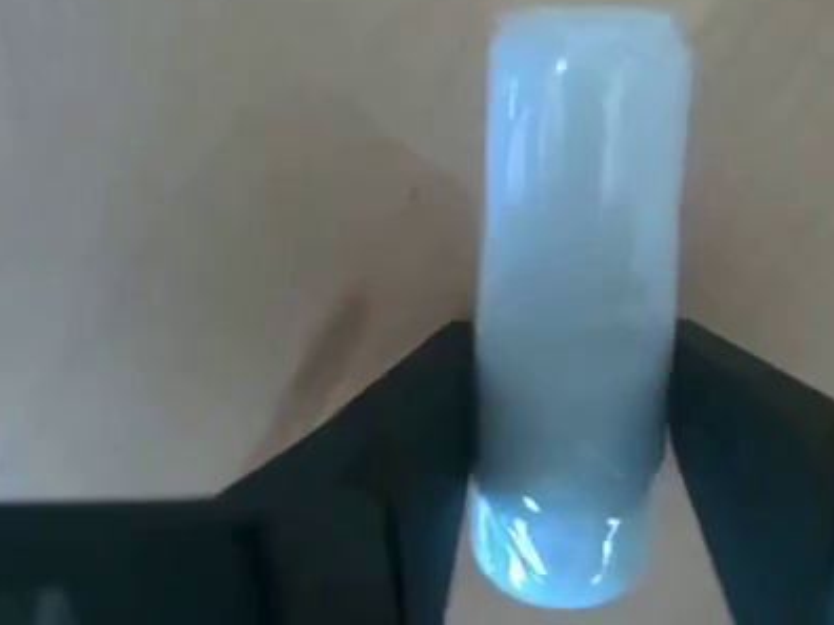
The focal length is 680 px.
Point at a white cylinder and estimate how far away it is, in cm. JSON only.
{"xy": [592, 64], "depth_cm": 8.0}
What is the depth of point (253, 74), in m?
0.092
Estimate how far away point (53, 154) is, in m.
0.093
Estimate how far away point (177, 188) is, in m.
0.094
